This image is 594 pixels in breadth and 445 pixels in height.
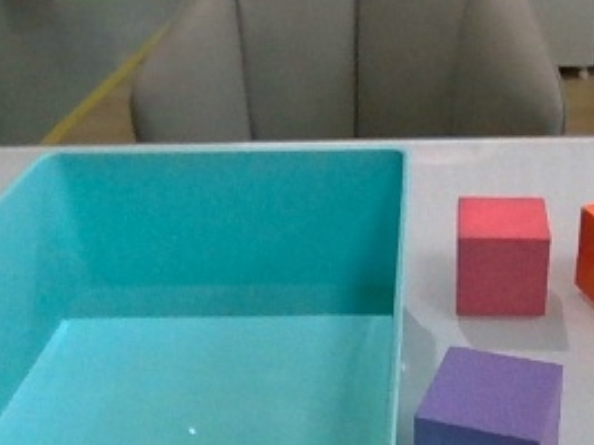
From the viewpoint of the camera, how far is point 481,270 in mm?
554

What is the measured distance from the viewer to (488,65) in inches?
38.08

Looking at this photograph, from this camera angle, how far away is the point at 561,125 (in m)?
0.921

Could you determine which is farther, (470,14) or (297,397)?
(470,14)

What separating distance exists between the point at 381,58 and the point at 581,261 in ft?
1.750

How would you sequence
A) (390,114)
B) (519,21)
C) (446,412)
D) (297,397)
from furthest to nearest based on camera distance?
(390,114)
(519,21)
(297,397)
(446,412)

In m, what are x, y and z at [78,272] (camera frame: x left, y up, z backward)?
(0.145, -0.035, -0.627)

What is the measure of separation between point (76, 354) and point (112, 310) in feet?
0.152

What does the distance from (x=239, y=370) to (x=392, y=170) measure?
0.157 m

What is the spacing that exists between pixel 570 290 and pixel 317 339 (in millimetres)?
179

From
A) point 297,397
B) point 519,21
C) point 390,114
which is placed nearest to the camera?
point 297,397

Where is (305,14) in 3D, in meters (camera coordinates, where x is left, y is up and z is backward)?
(-0.014, 0.243, -1.066)

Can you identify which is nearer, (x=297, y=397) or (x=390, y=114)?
(x=297, y=397)

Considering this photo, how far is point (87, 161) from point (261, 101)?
499 mm

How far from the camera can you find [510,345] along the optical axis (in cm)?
54.5

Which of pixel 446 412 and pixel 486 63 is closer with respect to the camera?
pixel 446 412

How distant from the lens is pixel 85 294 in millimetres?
628

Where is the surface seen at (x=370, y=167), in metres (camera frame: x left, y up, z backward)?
(-0.048, 0.034, -0.569)

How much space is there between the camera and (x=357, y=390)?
1.686 feet

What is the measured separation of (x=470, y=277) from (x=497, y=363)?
0.141 m

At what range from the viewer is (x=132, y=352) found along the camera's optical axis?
571 mm

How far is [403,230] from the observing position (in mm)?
471

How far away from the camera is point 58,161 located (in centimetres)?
59.9
